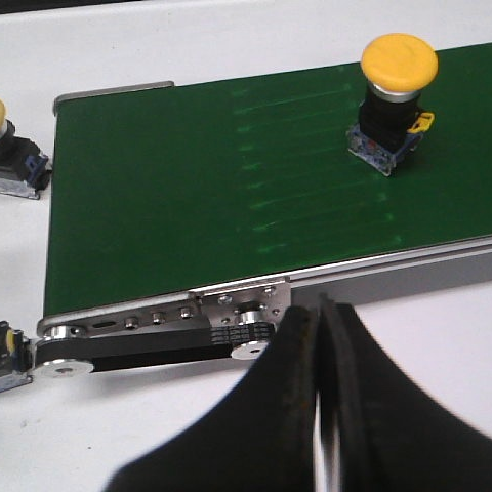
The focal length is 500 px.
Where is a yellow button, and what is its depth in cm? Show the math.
Pixel: (399, 62)
Opposite edges: (361, 63), (437, 63)
Apparent size = 437 − 361 = 76 px
Real size ≈ 3.7 cm
Distance = focal length × real size / apparent size = 500 × 3.7 / 76 = 24.3 cm
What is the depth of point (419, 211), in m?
0.29
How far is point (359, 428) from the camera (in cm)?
6.9
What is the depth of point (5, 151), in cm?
33.9
